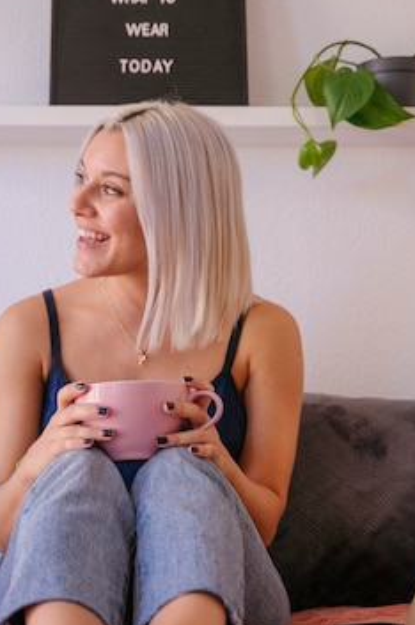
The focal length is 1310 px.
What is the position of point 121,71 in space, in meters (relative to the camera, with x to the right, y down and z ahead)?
(-0.16, -0.46, 2.49)

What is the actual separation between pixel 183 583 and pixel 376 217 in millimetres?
1335

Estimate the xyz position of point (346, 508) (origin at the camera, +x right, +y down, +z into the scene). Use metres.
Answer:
(0.23, 0.32, 2.15)

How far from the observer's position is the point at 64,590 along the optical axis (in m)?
1.31

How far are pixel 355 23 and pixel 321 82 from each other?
0.22 m

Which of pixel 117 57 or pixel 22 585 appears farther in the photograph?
pixel 117 57

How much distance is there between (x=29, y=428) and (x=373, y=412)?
0.68 meters

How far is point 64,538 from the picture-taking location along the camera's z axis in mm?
1359

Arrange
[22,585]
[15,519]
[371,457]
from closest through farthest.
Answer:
[22,585]
[15,519]
[371,457]

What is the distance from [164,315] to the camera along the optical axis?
1.88 m

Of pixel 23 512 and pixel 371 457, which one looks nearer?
pixel 23 512

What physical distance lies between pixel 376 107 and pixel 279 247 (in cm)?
34

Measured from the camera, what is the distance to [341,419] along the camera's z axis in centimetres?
224

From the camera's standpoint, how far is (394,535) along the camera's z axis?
7.00 feet

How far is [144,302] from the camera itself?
77.9 inches

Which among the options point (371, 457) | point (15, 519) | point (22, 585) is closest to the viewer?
point (22, 585)

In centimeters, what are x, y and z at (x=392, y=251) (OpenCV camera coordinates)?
(36, -12, 255)

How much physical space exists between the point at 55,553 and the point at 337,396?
1101 millimetres

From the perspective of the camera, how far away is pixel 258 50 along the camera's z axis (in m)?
2.55

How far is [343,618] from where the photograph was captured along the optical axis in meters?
1.99

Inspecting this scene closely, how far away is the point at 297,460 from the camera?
2204 millimetres

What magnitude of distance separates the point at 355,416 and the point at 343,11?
83cm
